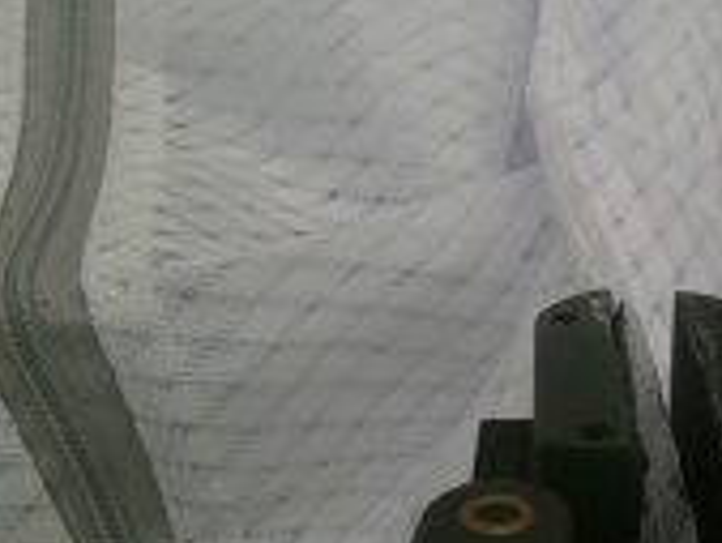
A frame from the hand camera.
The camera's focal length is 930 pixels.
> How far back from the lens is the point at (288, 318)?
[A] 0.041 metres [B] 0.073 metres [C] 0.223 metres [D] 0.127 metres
[D]
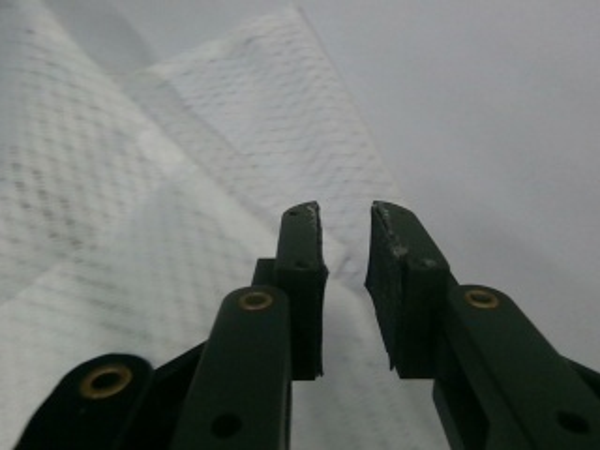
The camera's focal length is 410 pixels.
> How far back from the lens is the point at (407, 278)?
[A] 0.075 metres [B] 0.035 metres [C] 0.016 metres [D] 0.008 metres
[A]
